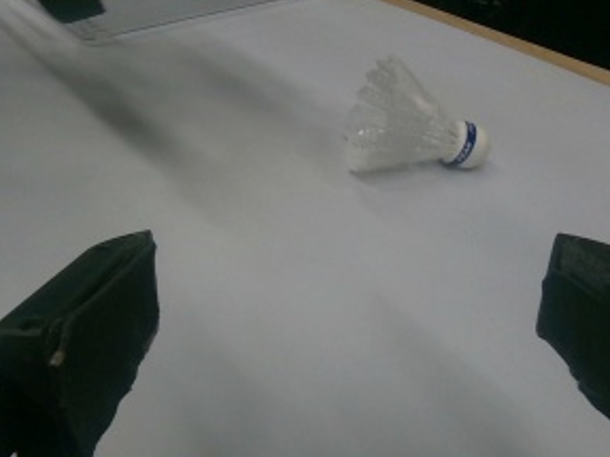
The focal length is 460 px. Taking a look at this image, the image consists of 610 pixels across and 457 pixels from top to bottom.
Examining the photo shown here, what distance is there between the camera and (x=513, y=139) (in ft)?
1.02

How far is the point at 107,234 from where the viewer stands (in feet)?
0.70

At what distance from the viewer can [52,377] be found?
0.194ft

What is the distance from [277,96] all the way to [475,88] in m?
0.16

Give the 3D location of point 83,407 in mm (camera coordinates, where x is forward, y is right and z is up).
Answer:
(65, -32, -25)

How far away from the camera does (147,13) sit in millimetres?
417

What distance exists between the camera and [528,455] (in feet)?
0.51

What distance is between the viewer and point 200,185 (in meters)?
0.25

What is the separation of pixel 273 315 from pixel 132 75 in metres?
0.23

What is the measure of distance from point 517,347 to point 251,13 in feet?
1.25

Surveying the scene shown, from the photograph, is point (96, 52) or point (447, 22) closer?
point (96, 52)

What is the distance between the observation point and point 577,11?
138.6 cm

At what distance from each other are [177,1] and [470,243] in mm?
375

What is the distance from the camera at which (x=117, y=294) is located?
0.07 metres

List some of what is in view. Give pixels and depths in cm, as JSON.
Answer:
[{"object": "shuttlecock", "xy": [409, 126], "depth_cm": 25.4}]

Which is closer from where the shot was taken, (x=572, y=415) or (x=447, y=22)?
(x=572, y=415)

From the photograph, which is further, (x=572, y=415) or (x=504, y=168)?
(x=504, y=168)

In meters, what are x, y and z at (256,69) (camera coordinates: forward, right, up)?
(0.356, -0.038, 0.123)
